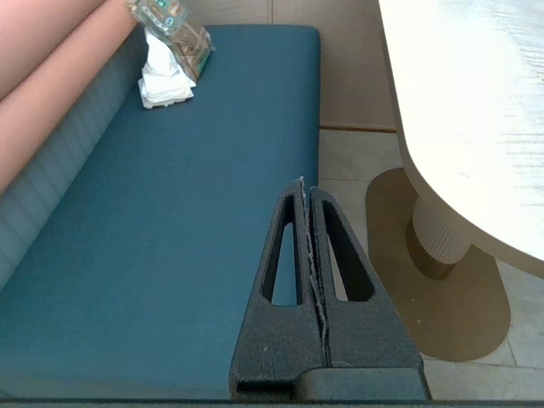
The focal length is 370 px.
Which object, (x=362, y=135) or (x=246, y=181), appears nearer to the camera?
(x=246, y=181)

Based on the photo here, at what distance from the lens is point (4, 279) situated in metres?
0.673

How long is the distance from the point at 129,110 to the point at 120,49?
170 mm

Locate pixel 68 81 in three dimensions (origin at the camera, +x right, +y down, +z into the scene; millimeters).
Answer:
(-399, -241, 723)

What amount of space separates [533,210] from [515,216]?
0.021 meters

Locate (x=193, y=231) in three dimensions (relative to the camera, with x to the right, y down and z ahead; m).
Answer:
(-0.150, 0.053, 0.713)

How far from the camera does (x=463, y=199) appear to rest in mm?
341

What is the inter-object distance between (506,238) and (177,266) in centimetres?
51.4

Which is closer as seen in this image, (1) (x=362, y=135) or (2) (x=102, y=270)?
(2) (x=102, y=270)

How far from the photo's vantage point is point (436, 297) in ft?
3.678

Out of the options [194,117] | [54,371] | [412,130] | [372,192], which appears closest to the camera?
[412,130]

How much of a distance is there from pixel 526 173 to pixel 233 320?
443 millimetres

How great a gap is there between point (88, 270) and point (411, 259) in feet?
3.172

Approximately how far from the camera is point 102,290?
635 mm

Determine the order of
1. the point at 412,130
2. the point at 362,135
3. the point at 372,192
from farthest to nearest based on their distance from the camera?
the point at 362,135 > the point at 372,192 > the point at 412,130

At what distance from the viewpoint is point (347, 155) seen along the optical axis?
1.653 metres

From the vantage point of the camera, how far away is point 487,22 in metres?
0.606

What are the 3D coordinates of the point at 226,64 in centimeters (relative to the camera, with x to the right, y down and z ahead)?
(-14.0, -43.3, 115.8)

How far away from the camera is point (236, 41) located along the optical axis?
126.1 centimetres

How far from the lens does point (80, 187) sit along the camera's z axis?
2.658 ft

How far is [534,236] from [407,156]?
13.7 cm

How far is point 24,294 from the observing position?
640mm

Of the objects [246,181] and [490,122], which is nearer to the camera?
[490,122]
